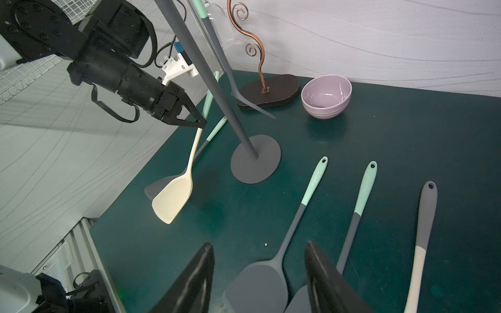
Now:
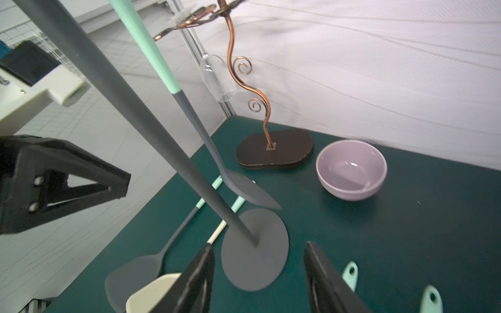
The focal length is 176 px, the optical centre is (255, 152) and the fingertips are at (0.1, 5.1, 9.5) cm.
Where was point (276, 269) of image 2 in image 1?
[272, 169]
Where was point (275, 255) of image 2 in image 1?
[271, 161]
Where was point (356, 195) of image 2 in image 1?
[330, 110]
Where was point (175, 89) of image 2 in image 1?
[204, 15]
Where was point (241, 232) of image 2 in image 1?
[248, 145]
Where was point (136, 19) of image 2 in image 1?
out of view
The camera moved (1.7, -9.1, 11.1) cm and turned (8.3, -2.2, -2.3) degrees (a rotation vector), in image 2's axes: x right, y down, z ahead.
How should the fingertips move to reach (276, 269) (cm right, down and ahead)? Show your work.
Same point in image 1: (272, 169)
Lens distortion: small, but non-square pixels can throw off triangulation
Depth by eye ≈ 31.0 cm
Right of the camera ≈ 3.7 cm
Down from the camera ≈ 19.2 cm
From the fingertips = (right, down, depth) − fingertips = (3.7, 19.2, 31.0) − (0.1, 5.1, 9.5) = (3.6, 14.1, 21.5) cm
Would the fingertips close on that exact spot? no
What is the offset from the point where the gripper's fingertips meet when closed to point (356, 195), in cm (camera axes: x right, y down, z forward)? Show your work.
Same point in image 1: (330, 110)
Lens distortion: small, but non-square pixels can throw off triangulation
Depth by eye ≈ 30.0 cm
Right of the camera ≈ 17.0 cm
Down from the camera ≈ 6.9 cm
From the fingertips = (right, down, depth) − fingertips = (17.0, 6.9, 30.0) − (0.1, 5.1, 9.5) = (16.9, 1.8, 20.5) cm
Would the fingertips close on that exact spot? no
